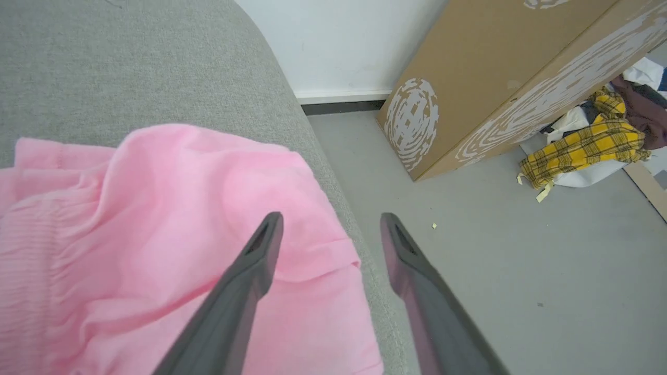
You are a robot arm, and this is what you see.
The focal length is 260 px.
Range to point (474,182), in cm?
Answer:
76.7
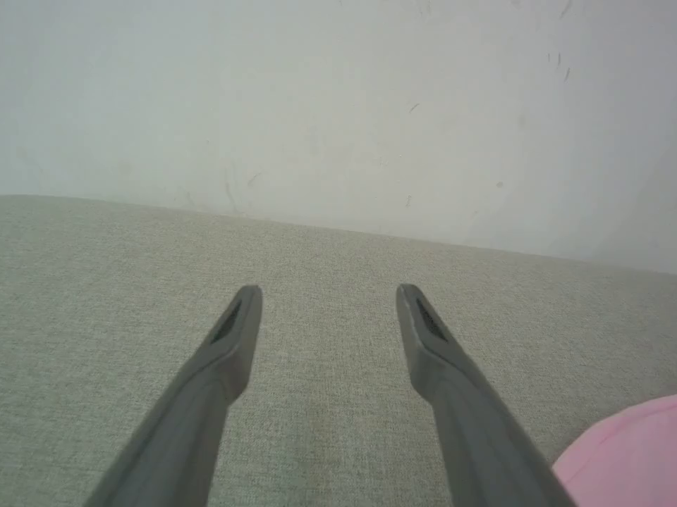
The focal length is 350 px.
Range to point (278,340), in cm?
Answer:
22.4
